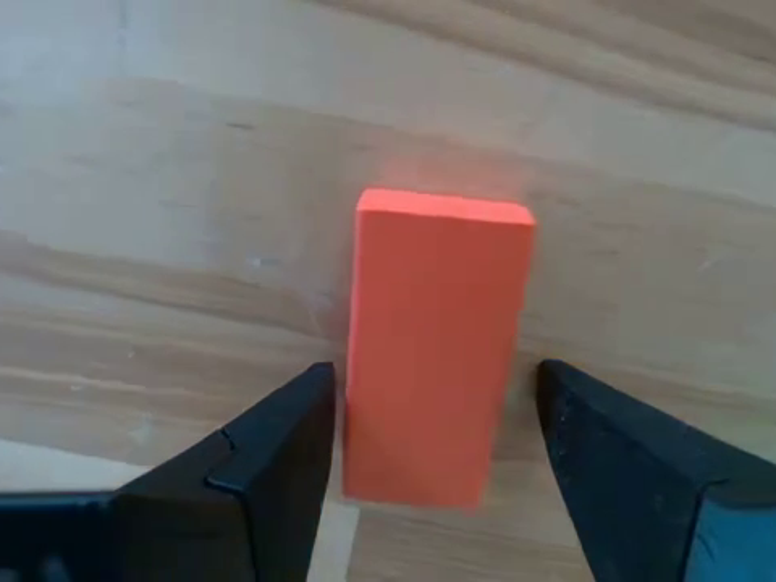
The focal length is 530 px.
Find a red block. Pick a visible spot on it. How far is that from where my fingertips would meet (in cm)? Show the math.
Where the fingertips would meet: at (444, 382), depth ≈ 10.9 cm
Red block: at (432, 343), depth ≈ 9.4 cm
Forward = object depth − fingertip depth = 9.4 − 10.9 = -1.5 cm
Right of the fingertips ≈ -0.4 cm
Down from the fingertips ≈ -0.9 cm
Distance = √(forward² + right² + down²) = √((-1.5)² + (-0.4)² + (-0.9)²) = 1.8 cm
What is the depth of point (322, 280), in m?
0.107
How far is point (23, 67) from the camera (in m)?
0.095
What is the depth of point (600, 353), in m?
0.110
